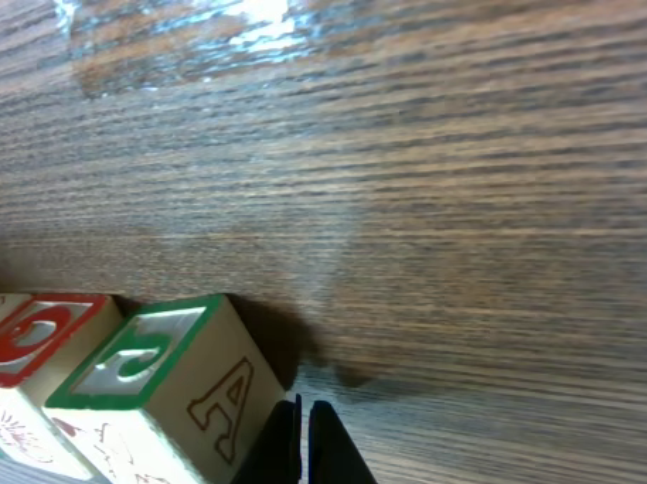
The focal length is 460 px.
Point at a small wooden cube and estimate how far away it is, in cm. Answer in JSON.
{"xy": [162, 405], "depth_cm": 7.4}
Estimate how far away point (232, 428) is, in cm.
8.6
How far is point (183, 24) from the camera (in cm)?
6.4
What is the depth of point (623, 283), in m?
0.06
